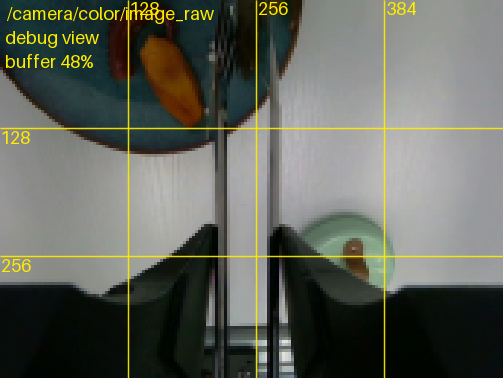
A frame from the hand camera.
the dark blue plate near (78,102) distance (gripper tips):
17.1 centimeters
